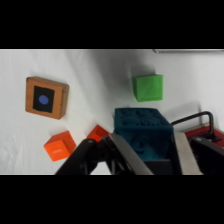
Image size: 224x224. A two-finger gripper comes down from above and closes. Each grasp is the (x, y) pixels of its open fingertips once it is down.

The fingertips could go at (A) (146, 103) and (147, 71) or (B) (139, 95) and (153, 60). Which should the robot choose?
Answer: A

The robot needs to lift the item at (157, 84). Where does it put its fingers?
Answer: [[144, 71], [147, 102]]

